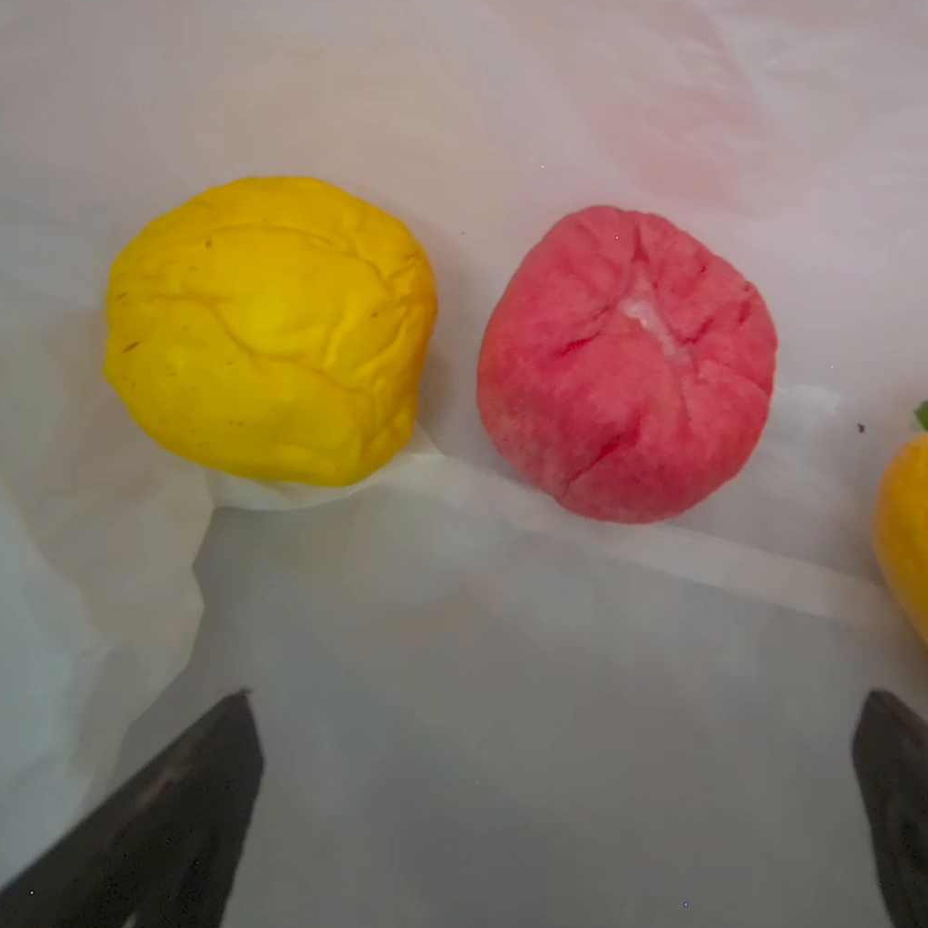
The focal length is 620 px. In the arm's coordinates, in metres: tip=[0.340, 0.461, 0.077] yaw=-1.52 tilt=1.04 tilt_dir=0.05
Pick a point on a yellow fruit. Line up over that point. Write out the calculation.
Yellow fruit: pixel (275, 289)
Where the gripper would land: (545, 753)
Error right in the picture ≈ -0.057 m
Error up in the picture ≈ 0.077 m
Picture right, in the arm's axes = (cos(yaw), sin(yaw)) = (cos(-1.52), sin(-1.52)) = (0.051, -0.999)
Picture up, in the arm's axes = (-sin(yaw), cos(yaw)) = (0.999, 0.051)
Move = error right · picture right + error up · picture up = -0.057 · (0.051, -0.999) + 0.077 · (0.999, 0.051) = (0.074, 0.061) m
Target = tip + move = (0.340, 0.461) + (0.074, 0.061) = (0.414, 0.522) m
Distance to move = √(0.074² + 0.061²) = 0.096 m
Lined up already (within 0.02 m)? 0.096 ≥ 0.02, so no
